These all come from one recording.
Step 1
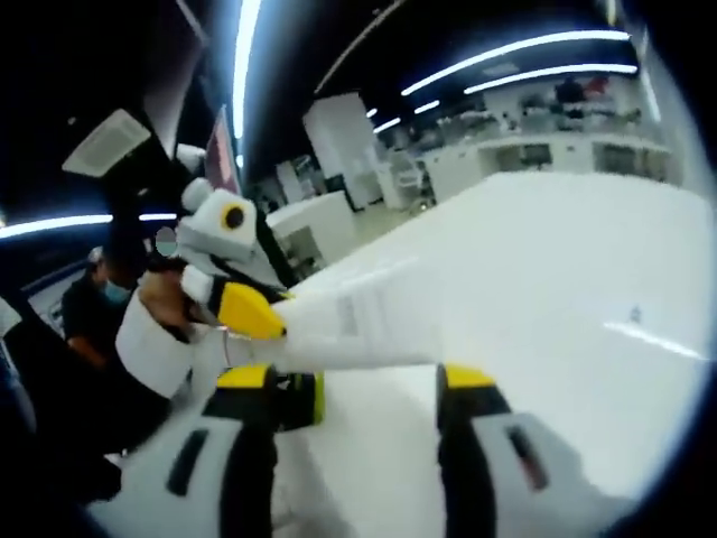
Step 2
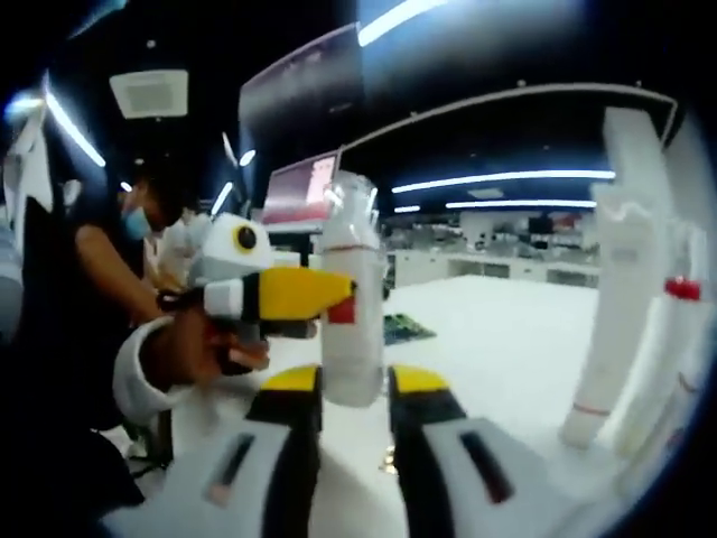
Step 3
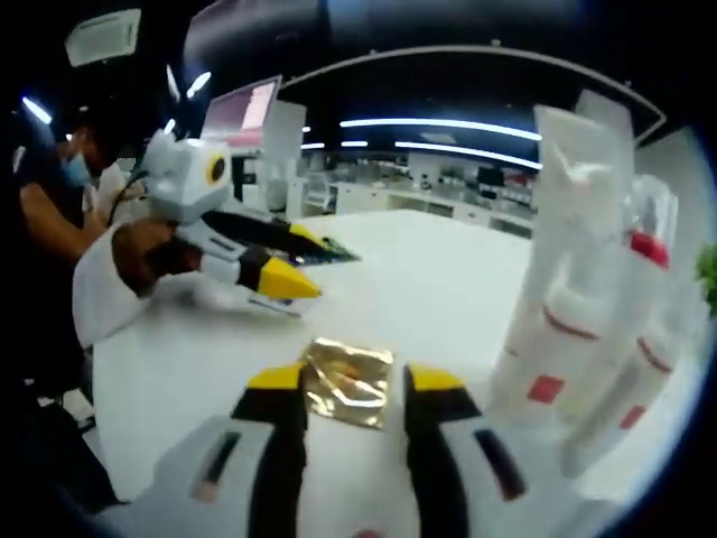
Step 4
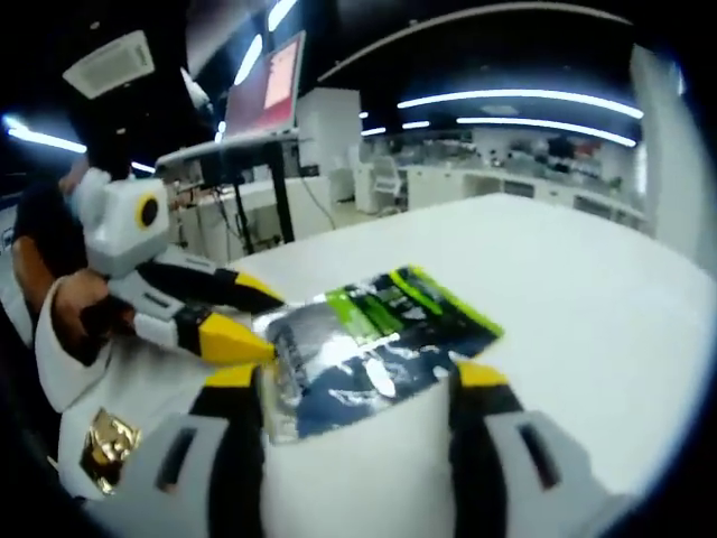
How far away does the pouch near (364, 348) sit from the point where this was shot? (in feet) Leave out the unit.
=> 0.5
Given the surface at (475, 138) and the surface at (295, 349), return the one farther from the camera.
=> surface at (475, 138)
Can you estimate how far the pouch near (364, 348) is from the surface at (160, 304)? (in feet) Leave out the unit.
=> 0.5
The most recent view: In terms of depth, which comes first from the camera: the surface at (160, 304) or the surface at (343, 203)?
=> surface at (160, 304)
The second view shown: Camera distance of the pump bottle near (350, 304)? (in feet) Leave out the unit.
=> 0.4
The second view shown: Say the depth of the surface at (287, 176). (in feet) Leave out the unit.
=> 2.6
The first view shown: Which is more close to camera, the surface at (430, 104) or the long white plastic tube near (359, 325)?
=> long white plastic tube near (359, 325)
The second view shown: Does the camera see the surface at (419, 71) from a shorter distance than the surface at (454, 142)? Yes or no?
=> yes
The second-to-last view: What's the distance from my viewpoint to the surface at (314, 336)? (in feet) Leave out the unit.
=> 0.6
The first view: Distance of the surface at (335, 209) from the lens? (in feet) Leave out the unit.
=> 6.1
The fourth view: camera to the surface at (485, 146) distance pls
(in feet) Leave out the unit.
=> 12.9
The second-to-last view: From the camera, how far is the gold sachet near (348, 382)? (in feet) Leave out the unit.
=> 0.4
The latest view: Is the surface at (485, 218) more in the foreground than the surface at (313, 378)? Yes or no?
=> no
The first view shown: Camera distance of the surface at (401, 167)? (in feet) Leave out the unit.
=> 9.9
